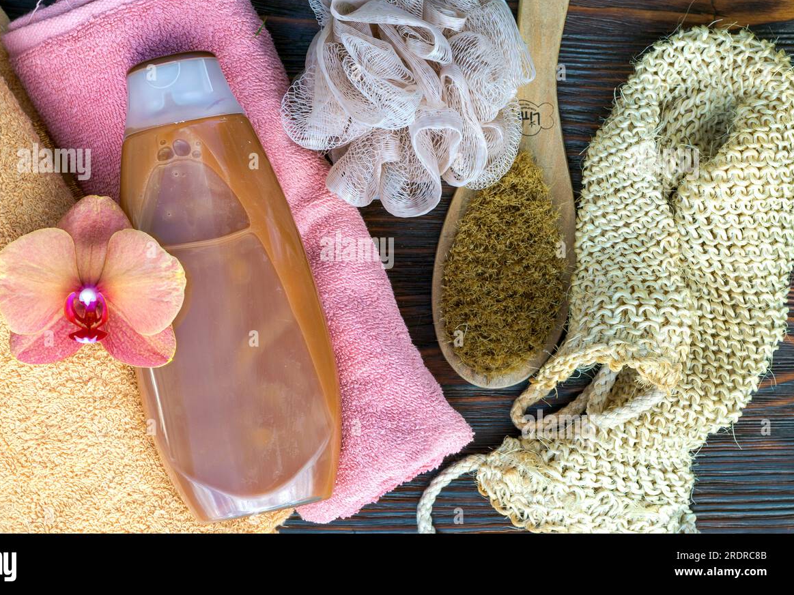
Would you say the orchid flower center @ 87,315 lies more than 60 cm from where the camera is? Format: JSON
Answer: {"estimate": false}
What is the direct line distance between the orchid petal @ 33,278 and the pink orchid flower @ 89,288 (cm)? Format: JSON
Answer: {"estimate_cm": 2.2}
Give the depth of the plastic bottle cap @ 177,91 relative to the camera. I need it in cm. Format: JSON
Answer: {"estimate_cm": 36.0}
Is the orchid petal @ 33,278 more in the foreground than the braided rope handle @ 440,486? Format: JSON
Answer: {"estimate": true}
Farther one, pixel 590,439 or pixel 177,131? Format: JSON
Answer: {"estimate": "pixel 590,439"}
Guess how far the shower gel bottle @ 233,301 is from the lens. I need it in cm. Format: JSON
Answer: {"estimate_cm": 36.5}
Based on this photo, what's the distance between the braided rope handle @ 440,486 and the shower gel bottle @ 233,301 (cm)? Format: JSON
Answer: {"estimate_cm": 15.1}
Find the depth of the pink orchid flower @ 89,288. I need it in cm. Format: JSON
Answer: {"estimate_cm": 34.5}
